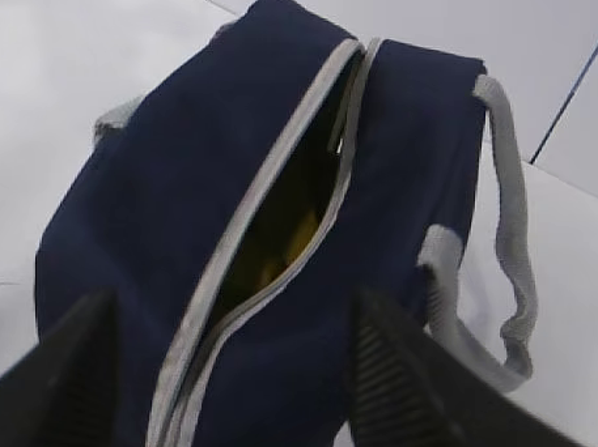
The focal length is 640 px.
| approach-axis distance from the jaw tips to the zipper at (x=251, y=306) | 2.9 in |
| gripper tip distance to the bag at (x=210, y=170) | 4.2 in |
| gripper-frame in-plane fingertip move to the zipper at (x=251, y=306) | Right 0.3 in / down 1.8 in |
